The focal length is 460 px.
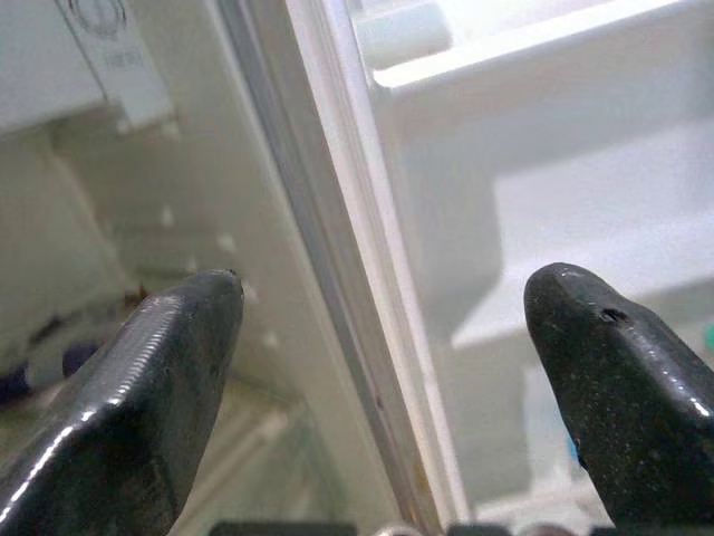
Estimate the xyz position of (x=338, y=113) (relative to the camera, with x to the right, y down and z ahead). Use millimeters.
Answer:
(-16, -116, 337)

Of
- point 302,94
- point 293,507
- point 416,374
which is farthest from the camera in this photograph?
point 293,507

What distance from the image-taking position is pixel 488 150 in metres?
0.37

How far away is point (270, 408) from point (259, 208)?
0.27 metres

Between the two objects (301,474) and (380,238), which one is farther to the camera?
(301,474)

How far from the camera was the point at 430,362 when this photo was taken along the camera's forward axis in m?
0.42

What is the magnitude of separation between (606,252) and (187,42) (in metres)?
0.41

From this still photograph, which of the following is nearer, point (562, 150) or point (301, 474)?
point (562, 150)

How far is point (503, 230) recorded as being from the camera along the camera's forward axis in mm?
408

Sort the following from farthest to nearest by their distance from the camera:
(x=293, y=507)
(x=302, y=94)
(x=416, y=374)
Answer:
(x=293, y=507), (x=416, y=374), (x=302, y=94)

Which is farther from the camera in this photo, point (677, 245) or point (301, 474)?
point (301, 474)

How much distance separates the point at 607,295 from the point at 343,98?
277mm

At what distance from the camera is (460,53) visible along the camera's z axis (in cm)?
27.0

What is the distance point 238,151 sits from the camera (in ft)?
1.34

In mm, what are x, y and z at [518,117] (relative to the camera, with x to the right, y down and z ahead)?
(125, -121, 359)

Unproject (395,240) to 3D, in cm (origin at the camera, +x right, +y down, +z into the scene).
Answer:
(2.7, -2.2, 35.0)

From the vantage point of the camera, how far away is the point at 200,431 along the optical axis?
7.9 centimetres

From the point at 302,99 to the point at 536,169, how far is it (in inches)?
7.91

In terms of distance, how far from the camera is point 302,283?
471 mm

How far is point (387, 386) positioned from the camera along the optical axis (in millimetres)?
503

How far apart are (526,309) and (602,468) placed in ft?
0.12

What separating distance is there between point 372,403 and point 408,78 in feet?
1.24

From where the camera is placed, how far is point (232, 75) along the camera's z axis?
36.4cm
